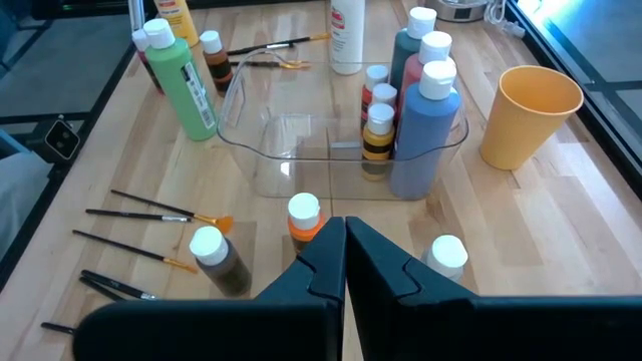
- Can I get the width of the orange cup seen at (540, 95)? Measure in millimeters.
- 75 millimeters.
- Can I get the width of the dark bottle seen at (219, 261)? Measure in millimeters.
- 30 millimeters.
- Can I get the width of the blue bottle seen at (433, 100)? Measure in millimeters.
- 44 millimeters.
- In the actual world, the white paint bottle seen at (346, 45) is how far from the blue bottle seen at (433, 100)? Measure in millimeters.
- 275 millimeters.
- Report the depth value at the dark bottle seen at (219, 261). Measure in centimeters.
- 26.7 centimeters.
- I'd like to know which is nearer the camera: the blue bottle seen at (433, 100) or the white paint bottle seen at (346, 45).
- The blue bottle.
